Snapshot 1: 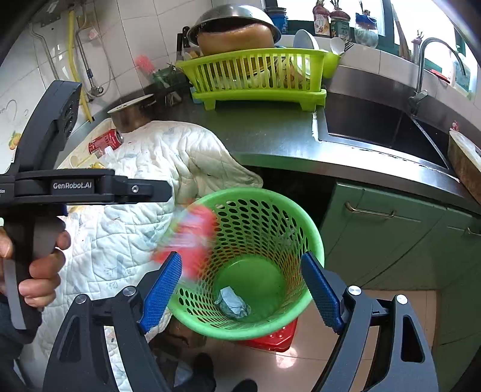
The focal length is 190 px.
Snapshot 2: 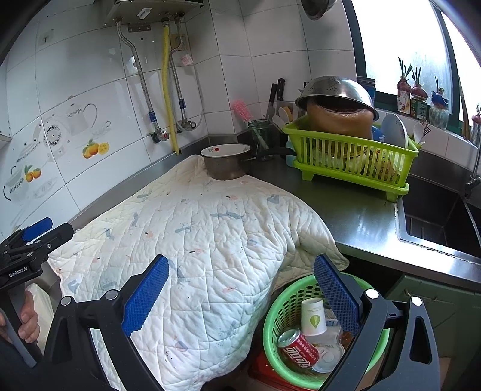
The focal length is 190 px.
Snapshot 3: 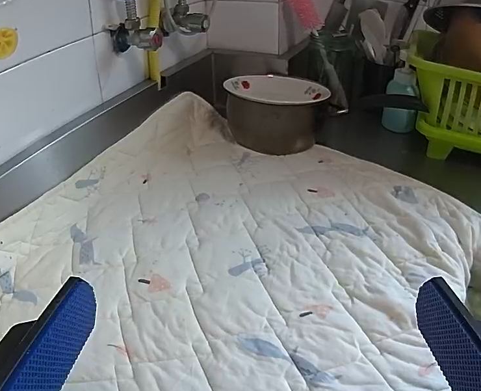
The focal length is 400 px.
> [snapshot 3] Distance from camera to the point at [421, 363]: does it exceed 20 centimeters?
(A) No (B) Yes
B
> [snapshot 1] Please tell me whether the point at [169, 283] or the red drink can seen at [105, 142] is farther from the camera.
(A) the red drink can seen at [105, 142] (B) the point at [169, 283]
A
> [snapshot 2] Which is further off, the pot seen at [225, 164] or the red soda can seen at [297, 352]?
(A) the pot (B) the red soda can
A
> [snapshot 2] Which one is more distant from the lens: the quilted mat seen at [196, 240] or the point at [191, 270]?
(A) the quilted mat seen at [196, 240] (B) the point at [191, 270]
A
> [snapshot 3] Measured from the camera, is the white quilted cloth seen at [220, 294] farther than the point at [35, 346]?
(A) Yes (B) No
A
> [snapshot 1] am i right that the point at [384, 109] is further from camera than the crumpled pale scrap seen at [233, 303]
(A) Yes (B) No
A
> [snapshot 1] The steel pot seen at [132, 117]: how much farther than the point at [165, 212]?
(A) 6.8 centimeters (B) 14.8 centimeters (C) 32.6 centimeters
B
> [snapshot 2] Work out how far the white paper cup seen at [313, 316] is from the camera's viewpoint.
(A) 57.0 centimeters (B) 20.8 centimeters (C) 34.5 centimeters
C
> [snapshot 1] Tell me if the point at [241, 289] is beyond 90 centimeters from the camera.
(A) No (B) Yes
A
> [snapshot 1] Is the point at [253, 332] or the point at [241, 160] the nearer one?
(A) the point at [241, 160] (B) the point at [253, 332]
B
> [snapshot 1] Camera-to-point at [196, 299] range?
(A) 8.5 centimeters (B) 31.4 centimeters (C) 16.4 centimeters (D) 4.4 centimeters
B
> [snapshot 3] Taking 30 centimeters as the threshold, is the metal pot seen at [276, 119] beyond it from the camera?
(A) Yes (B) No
A
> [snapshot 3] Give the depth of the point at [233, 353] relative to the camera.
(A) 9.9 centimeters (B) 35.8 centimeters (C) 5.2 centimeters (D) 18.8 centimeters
B
